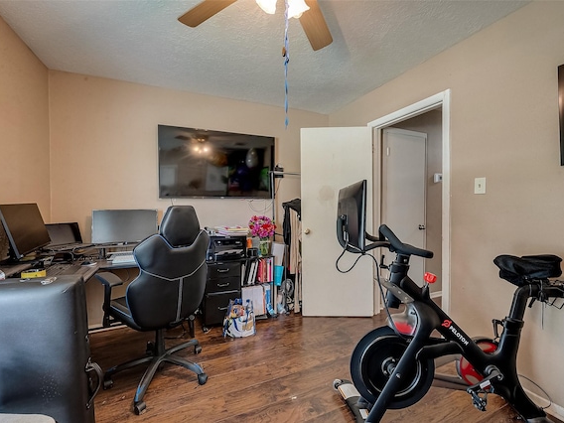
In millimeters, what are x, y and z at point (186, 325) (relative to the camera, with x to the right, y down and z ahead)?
(-959, 1135, 2573)

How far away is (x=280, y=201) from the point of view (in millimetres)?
3315

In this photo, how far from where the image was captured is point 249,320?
7.72 ft

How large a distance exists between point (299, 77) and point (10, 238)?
2532mm

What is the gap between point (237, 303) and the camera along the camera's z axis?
2.46m

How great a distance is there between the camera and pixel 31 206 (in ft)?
6.00

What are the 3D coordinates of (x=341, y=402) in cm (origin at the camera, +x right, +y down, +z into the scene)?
(35, 114, 155)

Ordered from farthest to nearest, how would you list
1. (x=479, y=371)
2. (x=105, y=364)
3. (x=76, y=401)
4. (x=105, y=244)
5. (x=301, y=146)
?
(x=301, y=146) > (x=105, y=244) > (x=105, y=364) > (x=479, y=371) > (x=76, y=401)

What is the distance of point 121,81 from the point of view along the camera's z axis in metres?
2.54

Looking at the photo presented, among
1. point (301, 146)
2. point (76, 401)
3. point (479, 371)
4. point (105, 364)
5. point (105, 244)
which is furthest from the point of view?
point (301, 146)

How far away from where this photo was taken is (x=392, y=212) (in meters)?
3.11

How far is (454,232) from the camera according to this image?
6.75 ft

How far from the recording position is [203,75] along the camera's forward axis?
8.06ft

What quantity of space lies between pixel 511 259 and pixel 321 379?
1.35 m

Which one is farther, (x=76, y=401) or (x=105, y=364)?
(x=105, y=364)

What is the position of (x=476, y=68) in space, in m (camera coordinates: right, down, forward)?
(1.40, -1.04, 1.90)

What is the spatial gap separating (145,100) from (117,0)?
118 centimetres

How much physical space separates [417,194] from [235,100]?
8.19ft

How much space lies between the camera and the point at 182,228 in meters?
1.66

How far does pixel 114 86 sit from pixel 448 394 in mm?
3673

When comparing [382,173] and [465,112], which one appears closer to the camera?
[465,112]

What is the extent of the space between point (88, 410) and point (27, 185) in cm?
184

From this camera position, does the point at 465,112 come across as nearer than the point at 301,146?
Yes
